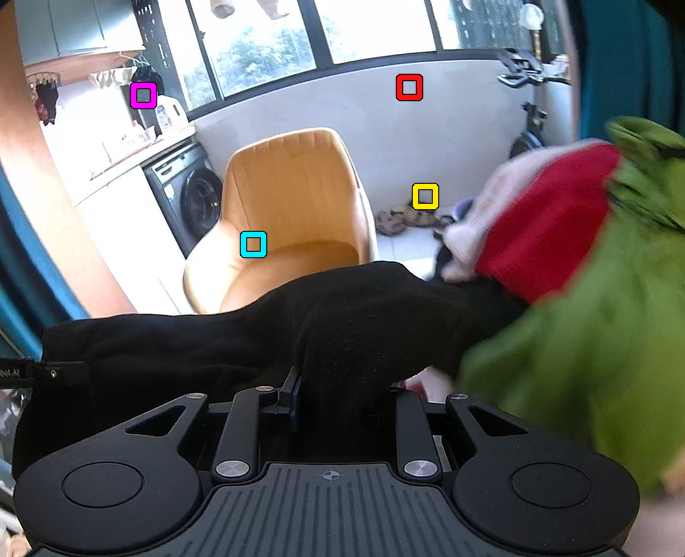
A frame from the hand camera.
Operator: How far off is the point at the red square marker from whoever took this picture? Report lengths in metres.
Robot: 1.73 m.
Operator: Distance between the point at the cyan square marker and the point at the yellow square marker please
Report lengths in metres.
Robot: 1.57 m.
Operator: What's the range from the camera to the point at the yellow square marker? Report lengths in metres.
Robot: 2.22 m.
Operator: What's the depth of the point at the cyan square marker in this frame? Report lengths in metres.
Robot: 1.15 m.
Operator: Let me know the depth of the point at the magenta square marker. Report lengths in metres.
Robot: 1.70 m.
